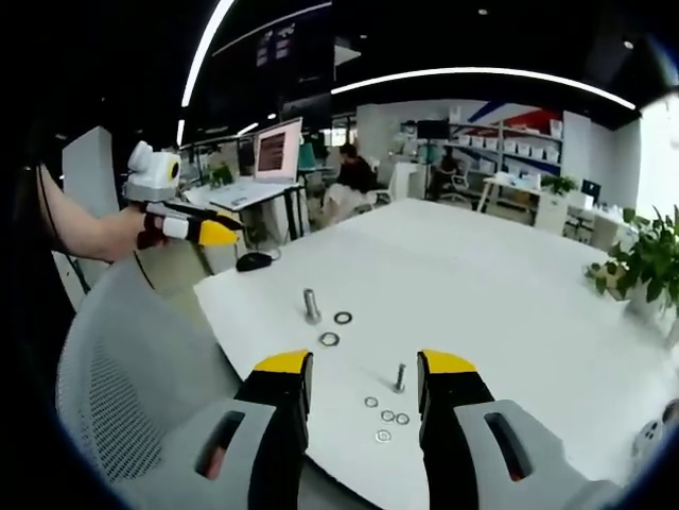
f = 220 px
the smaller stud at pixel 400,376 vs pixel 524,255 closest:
The smaller stud at pixel 400,376.
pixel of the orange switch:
Can't see any orange switch.
